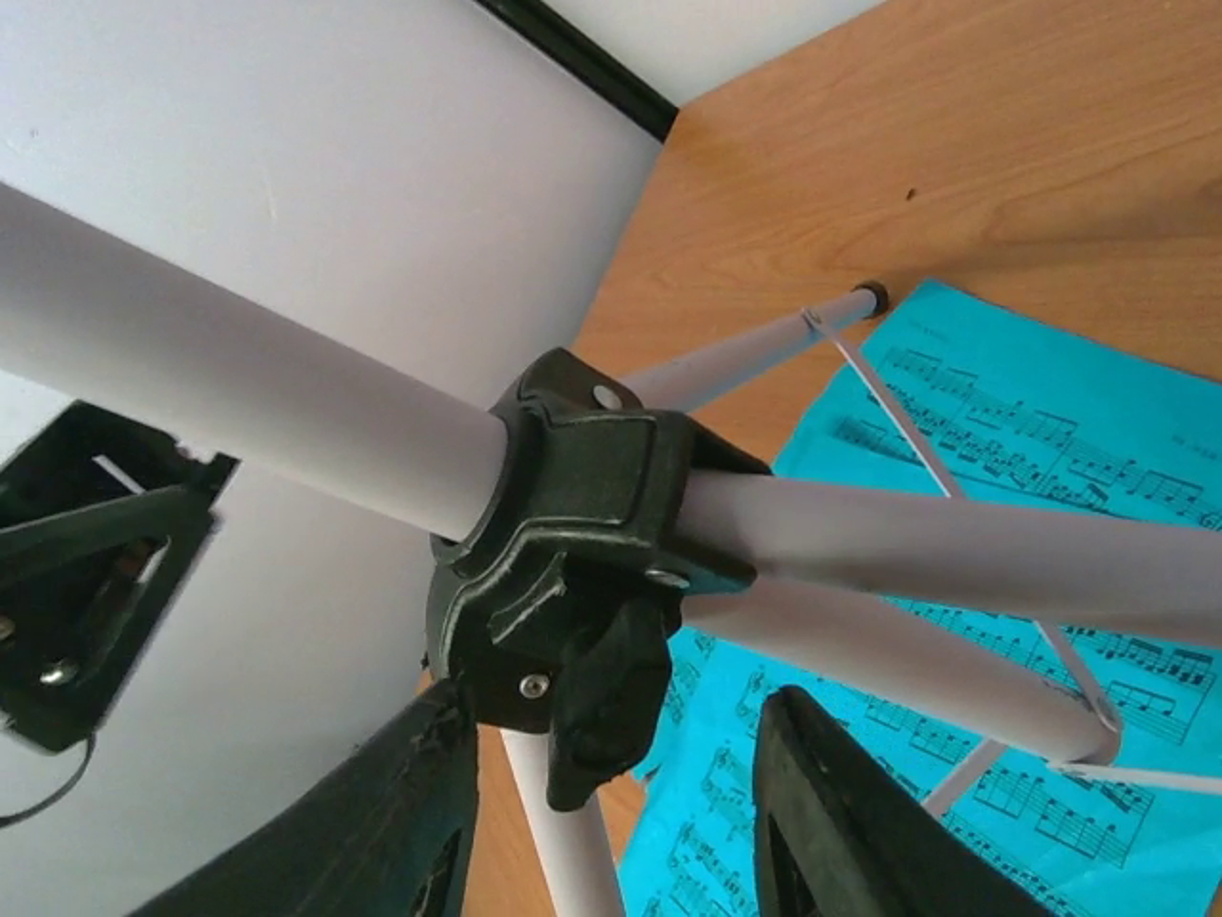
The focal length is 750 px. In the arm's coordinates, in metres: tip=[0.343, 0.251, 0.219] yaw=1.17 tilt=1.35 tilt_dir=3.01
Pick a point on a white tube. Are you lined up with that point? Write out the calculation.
White tube: at (111, 325)
Where the gripper would land if lowered straight down: (621, 709)
Gap right in the image ~ 0.000 m
Gap up in the image ~ 0.023 m
Image right, in the arm's axes = (cos(yaw), sin(yaw)) = (cos(1.17), sin(1.17)) = (0.390, 0.921)
Image up, in the arm's axes = (-sin(yaw), cos(yaw)) = (-0.921, 0.390)
Move = gap right * image right + gap up * image up = 0.000 * (0.390, 0.921) + 0.023 * (-0.921, 0.390) = (-0.021, 0.009) m
Target = tip + move = (0.343, 0.251) + (-0.021, 0.009) = (0.322, 0.260) m
Length of the move = sqrt((-0.021)**2 + 0.009**2) = 0.023 m
Lined up (within 0.02 m)? 0.023 >= 0.02, so no
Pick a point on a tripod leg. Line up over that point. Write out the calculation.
Tripod leg: at (770, 342)
Where the gripper would land if lowered straight down: (621, 709)
Gap right in the image ~ -0.019 m (measured in the arm's xy plane; from this camera angle, the point appears right of the landing spot)
Gap up in the image ~ 0.154 m
Image right, in the arm's axes = (cos(yaw), sin(yaw)) = (cos(1.17), sin(1.17)) = (0.390, 0.921)
Image up, in the arm's axes = (-sin(yaw), cos(yaw)) = (-0.921, 0.390)
Move = gap right * image right + gap up * image up = -0.019 * (0.390, 0.921) + 0.154 * (-0.921, 0.390) = (-0.149, 0.043) m
Target = tip + move = (0.343, 0.251) + (-0.149, 0.043) = (0.194, 0.294) m
Length of the move = sqrt((-0.149)**2 + 0.043**2) = 0.155 m
Lined up already (within 0.02 m)? 0.155 >= 0.02, so no
